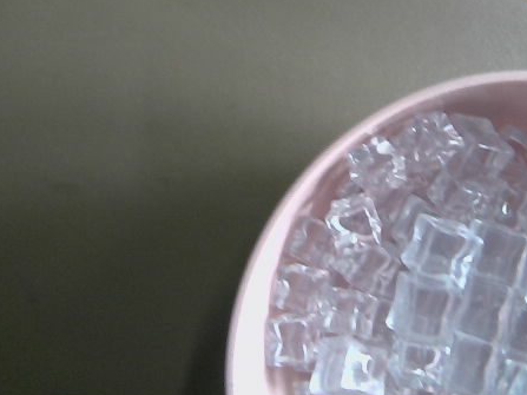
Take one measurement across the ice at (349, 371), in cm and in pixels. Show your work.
Real span ≈ 3.0 cm
Edges: (316, 363), (384, 380)
Span in pixels = √((384 − 316)² + (380 − 363)²) = 70 px
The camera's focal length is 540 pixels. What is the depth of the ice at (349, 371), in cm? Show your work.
Distance = focal length × real span / span in pixels = 540 × 3.0 / 70 = 23.1 cm
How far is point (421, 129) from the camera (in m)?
0.23
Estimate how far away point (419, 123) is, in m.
0.23
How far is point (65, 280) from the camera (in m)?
0.27
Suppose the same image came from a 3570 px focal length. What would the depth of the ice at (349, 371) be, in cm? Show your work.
Distance = focal length × real span / span in pixels = 3570 × 3.0 / 70 = 153.0 cm
